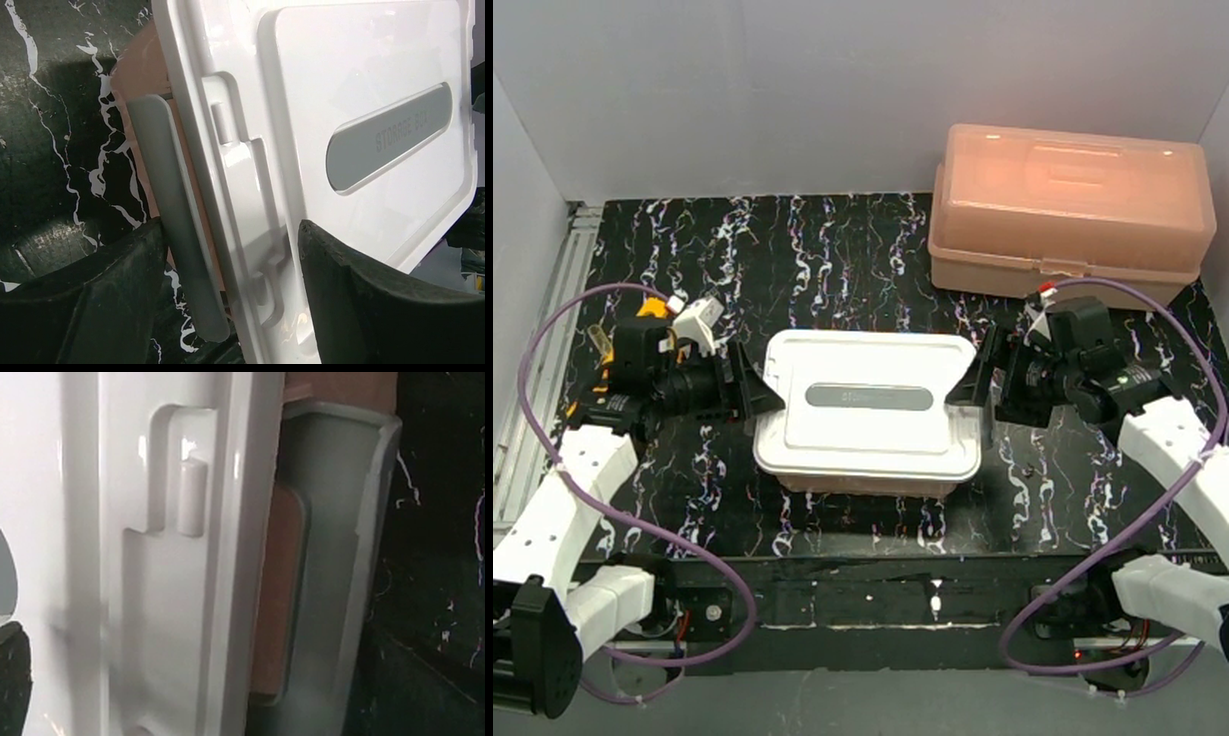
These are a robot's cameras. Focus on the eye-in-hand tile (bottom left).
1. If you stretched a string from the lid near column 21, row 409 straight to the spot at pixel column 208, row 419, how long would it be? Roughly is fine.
49mm
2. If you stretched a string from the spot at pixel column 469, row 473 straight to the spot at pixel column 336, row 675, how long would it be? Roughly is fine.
136mm
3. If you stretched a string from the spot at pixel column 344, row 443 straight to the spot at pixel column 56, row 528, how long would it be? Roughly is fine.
64mm
